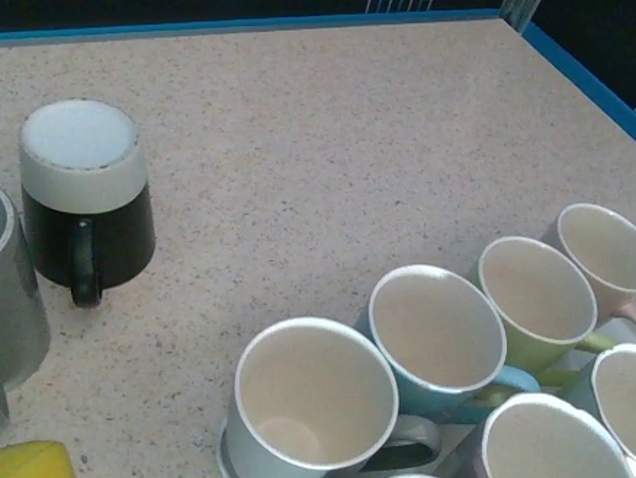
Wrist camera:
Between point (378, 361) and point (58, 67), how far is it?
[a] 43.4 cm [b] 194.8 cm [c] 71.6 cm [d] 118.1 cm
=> a
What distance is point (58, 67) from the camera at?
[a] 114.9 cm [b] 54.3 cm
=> b
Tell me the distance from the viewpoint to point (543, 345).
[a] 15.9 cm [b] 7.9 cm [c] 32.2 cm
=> c
